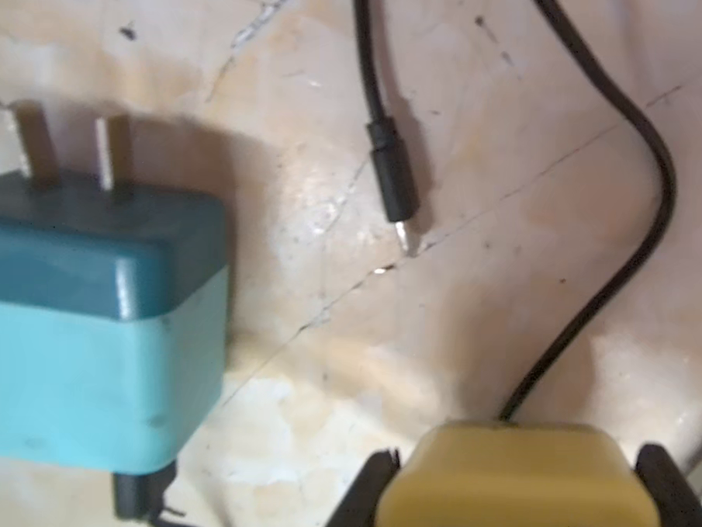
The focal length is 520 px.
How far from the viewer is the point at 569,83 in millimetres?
89

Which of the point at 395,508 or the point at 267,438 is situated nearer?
the point at 395,508

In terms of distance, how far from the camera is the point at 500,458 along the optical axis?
8.6 cm

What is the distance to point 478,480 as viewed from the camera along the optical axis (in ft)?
0.257

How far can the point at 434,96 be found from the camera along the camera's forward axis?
9.8cm

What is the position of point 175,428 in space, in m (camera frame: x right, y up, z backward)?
(-0.030, -0.028, -0.117)

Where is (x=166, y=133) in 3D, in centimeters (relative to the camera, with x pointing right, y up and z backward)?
(-3.4, 2.5, -11.7)

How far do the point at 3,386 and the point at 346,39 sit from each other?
8.2 centimetres

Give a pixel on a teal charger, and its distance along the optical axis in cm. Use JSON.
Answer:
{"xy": [76, 334], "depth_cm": 10.7}

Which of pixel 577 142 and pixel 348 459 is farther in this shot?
pixel 348 459

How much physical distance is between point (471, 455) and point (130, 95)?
0.295 feet

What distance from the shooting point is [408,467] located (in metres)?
0.087

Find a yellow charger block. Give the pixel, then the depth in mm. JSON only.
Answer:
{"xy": [514, 512], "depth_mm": 75}

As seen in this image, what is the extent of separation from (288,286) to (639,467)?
7.9 centimetres

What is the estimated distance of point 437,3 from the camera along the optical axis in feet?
0.298

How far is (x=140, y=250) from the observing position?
101mm

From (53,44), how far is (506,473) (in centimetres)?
10.9

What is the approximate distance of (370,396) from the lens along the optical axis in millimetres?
130
